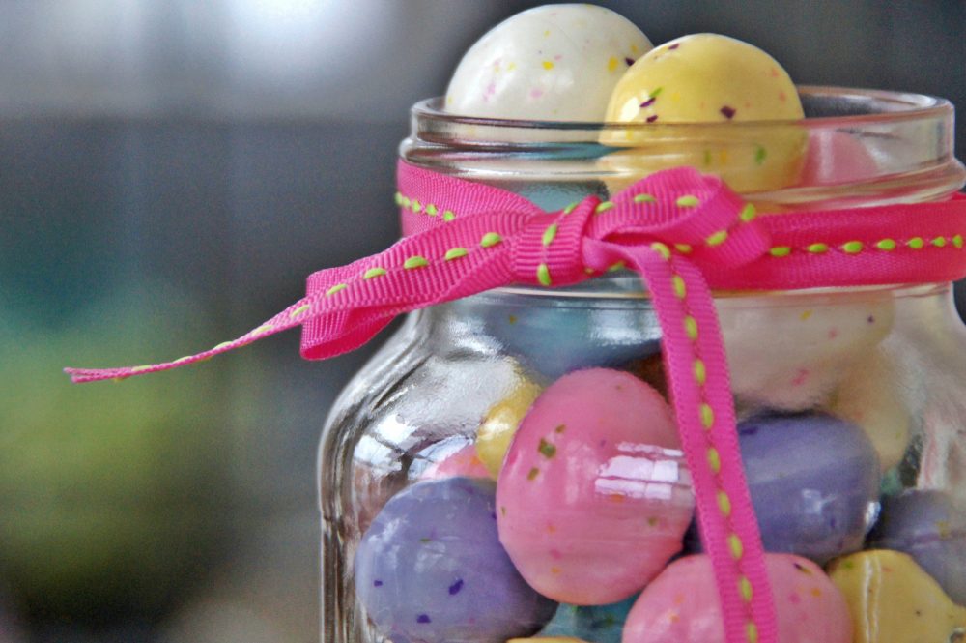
depth of the bow loop at (684, 219) ... 219mm
depth of the jar rim at (844, 97) ... 273mm
depth of the purple egg at (808, 484) ... 223mm
depth of the pink egg at (593, 488) ... 220mm
depth of the cream colored egg at (799, 344) ... 232mm
depth of the yellow egg at (709, 113) ... 231mm
